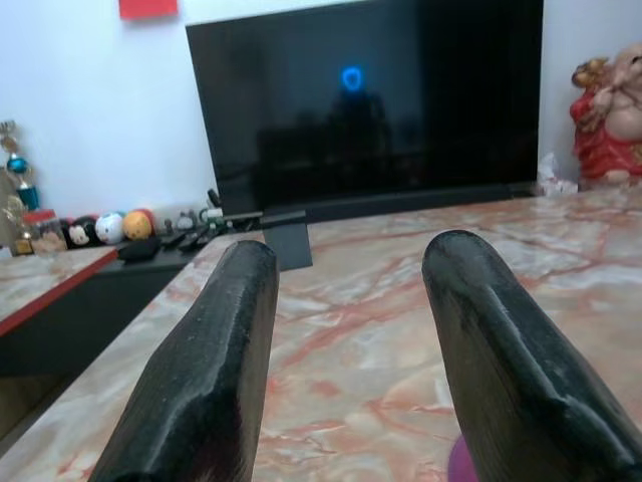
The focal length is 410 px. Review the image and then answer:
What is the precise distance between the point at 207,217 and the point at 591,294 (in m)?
1.272

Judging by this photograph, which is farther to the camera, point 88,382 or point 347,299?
point 347,299

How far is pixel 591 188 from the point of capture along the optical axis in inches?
49.24

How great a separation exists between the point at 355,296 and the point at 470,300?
0.415 meters

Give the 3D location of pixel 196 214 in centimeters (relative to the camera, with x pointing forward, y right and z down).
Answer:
(149.8, -45.8, -10.5)

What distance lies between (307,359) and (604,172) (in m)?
1.265

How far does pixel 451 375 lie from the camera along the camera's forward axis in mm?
93

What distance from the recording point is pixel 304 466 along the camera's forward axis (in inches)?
10.39

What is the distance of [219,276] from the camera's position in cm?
8.5

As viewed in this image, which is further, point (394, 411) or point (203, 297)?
point (394, 411)

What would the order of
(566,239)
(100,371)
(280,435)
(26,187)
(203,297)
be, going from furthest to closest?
(26,187) → (566,239) → (100,371) → (280,435) → (203,297)

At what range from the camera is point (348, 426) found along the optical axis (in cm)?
29.2

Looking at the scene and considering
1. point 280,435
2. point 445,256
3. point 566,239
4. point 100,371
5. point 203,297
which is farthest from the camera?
point 566,239

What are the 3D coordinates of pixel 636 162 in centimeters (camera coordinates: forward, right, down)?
(119.2, 93.5, -24.1)

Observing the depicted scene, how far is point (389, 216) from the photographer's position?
82.0cm

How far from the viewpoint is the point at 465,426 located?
8.5cm

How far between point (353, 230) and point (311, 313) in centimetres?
32.1

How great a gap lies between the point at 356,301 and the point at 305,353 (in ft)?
0.365

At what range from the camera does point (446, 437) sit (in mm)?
271

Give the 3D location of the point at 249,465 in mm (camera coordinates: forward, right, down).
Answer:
(72, -13, 39)

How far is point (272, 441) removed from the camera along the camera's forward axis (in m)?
0.288

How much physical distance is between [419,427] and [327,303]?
215 mm

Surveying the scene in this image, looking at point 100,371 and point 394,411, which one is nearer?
point 394,411
